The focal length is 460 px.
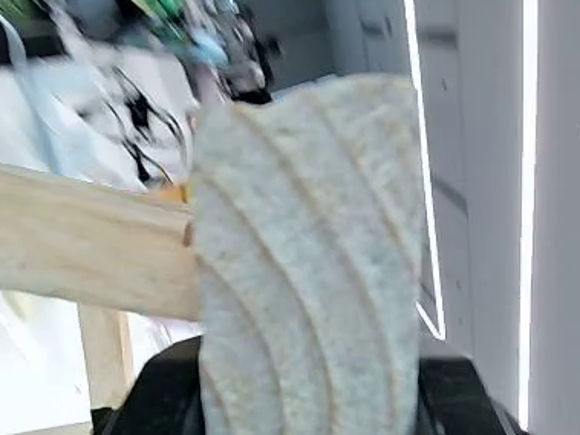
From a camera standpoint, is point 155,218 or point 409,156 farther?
point 155,218

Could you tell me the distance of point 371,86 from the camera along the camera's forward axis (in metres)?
0.07

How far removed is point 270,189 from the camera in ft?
0.22

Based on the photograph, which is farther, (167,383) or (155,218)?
(155,218)

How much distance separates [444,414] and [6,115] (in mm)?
556

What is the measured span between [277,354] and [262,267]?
0.041 feet

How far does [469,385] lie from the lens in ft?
0.21

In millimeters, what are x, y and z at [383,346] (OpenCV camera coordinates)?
(13, 18, 61)

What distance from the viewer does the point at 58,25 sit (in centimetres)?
72.4

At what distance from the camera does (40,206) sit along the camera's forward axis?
0.10 m

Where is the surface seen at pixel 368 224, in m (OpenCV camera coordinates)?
(0.011, 0.001, 0.065)

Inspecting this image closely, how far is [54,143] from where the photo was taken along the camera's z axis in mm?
569

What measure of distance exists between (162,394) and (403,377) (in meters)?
0.03

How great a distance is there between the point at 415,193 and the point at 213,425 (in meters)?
0.04

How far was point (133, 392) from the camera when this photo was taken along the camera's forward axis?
0.06 metres

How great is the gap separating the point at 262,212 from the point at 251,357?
2.0cm

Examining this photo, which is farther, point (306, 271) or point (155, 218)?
point (155, 218)

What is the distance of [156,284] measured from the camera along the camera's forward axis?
96 millimetres

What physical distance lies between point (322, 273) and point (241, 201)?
0.01m

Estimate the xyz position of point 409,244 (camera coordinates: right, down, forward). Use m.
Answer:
(0.017, 0.004, 0.064)

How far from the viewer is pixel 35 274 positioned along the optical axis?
0.10m
